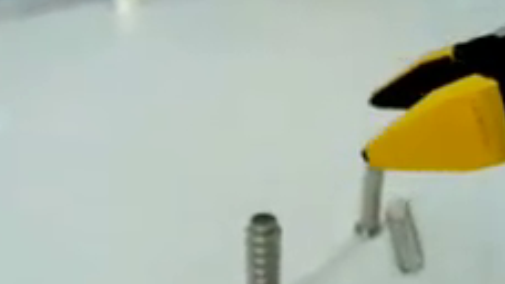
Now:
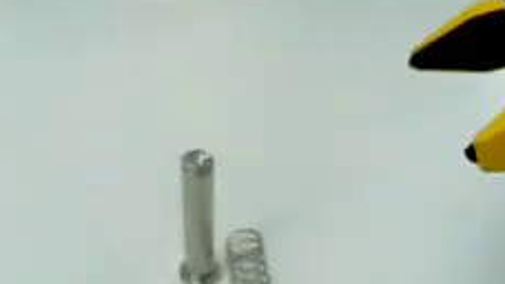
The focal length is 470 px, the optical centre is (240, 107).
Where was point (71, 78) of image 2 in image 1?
[248, 94]
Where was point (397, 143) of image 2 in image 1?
out of view
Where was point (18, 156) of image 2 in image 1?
[220, 151]
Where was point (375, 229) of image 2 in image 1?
[488, 206]
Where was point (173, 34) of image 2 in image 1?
[325, 60]
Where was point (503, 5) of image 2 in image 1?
moved
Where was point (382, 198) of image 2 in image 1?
[493, 186]
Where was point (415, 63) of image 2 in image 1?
moved
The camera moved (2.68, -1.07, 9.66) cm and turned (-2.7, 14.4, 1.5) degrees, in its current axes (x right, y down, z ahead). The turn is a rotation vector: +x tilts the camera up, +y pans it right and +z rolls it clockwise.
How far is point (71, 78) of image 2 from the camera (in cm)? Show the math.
Match in image 1: (248, 94)
Lens distortion: too large to triangulate
Depth by eye ≈ 36.5 cm
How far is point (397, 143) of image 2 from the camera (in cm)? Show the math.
Match in image 1: out of view, so can't triangulate
Depth by eye ≈ 29.2 cm
